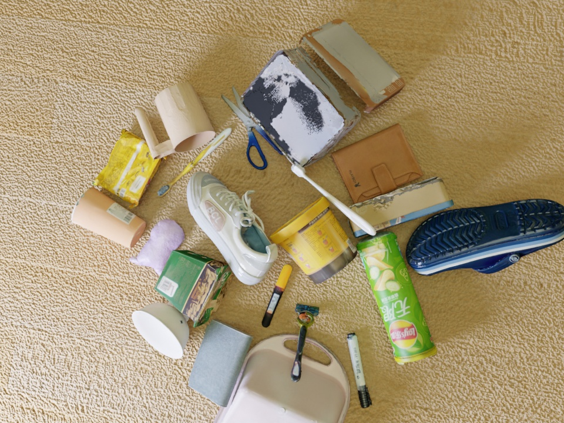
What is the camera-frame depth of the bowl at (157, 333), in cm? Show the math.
Edge pixels: (135, 327), (189, 327)
Physical span parallel to the image plane ≈ 9.9 cm
Span in the image = 189 - 135 = 54 px
Focal length ≈ 540 px
Depth = focal length · physical span / span in the image = 540 · 9.9 / 54 = 99.0 cm
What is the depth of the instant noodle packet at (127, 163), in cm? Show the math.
Edge pixels: (144, 139), (113, 194)
Physical span parallel to the image plane ≈ 12.0 cm
Span in the image = √((144 - 113)² + (194 - 139)²) = 63 px
Depth = focal length · physical span / span in the image = 540 · 12.0 / 63 = 102.9 cm
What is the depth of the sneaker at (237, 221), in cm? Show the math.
Edge pixels: (194, 173), (267, 272)
Physical span parallel to the image plane ≈ 21.5 cm
Span in the image = √((267 - 194)² + (272 - 173)²) = 123 px
Depth = focal length · physical span / span in the image = 540 · 21.5 / 123 = 94.4 cm
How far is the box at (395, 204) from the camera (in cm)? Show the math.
Edge pixels: (350, 223), (447, 191)
Physical span parallel to the image plane ≈ 17.6 cm
Span in the image = √((447 - 350)² + (223 - 191)²) = 102 px
Depth = focal length · physical span / span in the image = 540 · 17.6 / 102 = 93.2 cm
